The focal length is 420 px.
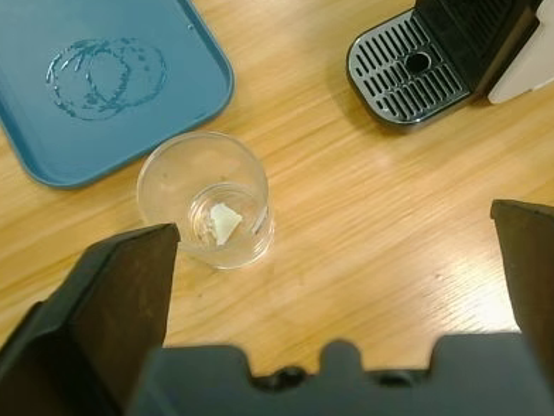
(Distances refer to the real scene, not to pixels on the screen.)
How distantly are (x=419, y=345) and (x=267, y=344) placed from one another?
111mm

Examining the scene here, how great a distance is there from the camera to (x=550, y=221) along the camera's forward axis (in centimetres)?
8.6

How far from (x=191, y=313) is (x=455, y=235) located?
20.7cm

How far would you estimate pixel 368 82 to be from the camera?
324 millimetres

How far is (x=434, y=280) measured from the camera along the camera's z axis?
30.2 cm

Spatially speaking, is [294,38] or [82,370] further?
[294,38]

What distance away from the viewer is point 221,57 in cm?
35.4

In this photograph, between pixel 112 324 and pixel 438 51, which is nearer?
pixel 112 324

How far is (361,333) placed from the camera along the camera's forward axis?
0.295 meters

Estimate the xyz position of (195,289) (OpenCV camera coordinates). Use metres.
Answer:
(-0.059, 0.060, 0.312)

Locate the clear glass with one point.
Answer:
[208,200]

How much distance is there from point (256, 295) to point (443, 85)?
21.1cm

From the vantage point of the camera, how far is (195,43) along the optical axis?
14.43 inches

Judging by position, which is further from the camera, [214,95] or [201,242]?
[214,95]

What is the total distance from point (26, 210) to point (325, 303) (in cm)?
23.2

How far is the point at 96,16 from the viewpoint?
37.8 cm

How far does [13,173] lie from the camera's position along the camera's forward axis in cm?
34.4

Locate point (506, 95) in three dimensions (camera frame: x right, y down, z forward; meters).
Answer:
(0.181, -0.089, 0.324)
